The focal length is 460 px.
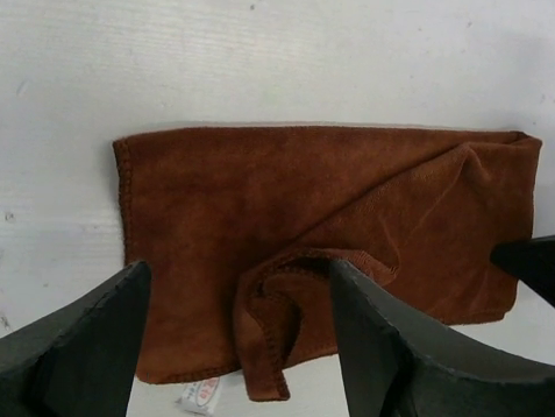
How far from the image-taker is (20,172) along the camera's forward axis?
0.21 metres

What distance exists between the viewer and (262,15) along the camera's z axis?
9.67 inches

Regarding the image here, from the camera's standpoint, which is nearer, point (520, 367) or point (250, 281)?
point (520, 367)

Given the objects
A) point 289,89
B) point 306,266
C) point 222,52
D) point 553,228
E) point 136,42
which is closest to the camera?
point 136,42

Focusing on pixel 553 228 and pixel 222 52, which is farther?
pixel 553 228

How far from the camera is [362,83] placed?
0.931ft

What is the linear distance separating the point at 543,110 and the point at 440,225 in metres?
0.14

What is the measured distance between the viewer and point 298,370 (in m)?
0.32

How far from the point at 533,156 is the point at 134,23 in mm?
298

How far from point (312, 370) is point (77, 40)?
0.26 metres

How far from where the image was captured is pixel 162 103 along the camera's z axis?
0.768 ft

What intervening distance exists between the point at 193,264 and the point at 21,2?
157mm

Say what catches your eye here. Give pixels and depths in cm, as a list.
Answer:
- cloth [329, 210]: 29.1 cm
- white label [200, 396]: 28.9 cm

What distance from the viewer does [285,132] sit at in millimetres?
266

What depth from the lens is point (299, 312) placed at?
293mm

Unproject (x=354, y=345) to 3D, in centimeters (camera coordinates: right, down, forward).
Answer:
(1.9, 3.4, 11.4)

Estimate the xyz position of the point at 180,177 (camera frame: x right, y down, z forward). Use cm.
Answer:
(-5.3, -1.7, 24.6)

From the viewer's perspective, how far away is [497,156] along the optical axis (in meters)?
0.33
